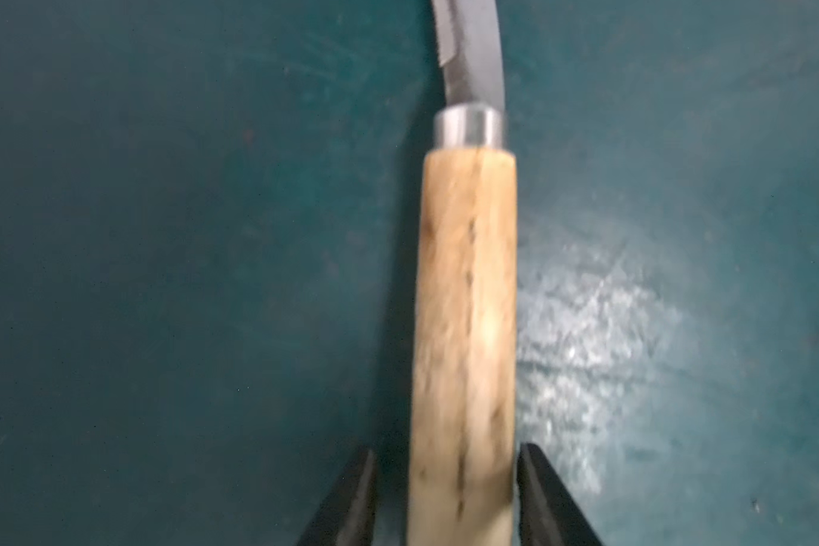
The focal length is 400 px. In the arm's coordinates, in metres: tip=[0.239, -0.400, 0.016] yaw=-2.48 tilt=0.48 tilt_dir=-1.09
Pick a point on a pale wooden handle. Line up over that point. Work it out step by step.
Pale wooden handle: pixel (459, 525)
Spot straight below the gripper: (448, 476)
Error right in the image: about 0.001 m
Error up in the image: about -0.001 m
Image right, in the arm's axes = (cos(yaw), sin(yaw)) = (cos(-2.48), sin(-2.48)) = (-0.789, -0.614)
Image up, in the arm's axes = (-sin(yaw), cos(yaw)) = (0.614, -0.789)
Move = error right * image right + error up * image up = 0.001 * (-0.789, -0.614) + (-0.001) * (0.614, -0.789) = (-0.001, 0.000) m
Target = tip + move = (0.239, -0.400) + (-0.001, 0.000) = (0.238, -0.400) m
Length of the move = sqrt((-0.001)^2 + 0.000^2) = 0.001 m
Lined up already (within 0.02 m)? 0.001 < 0.02, so yes
